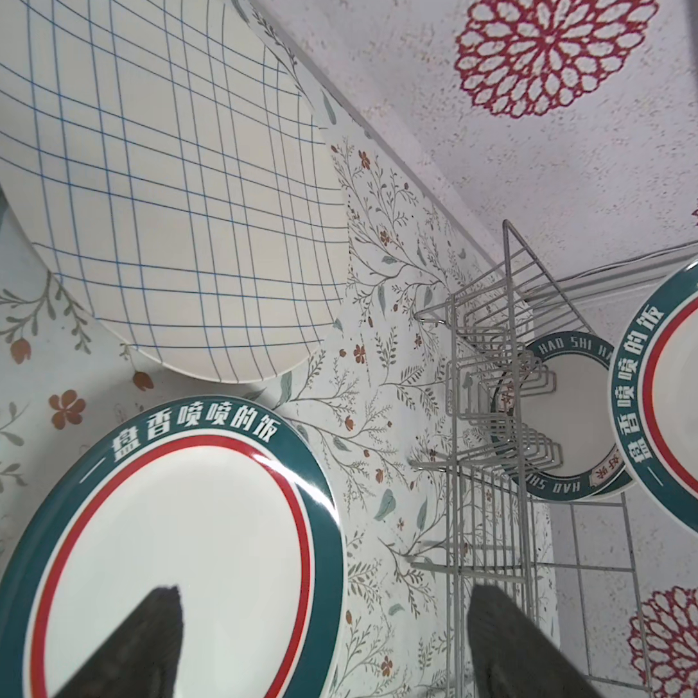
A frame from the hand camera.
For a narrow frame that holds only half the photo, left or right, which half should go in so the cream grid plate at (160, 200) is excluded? right
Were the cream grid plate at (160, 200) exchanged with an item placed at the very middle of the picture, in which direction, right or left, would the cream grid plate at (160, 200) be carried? right
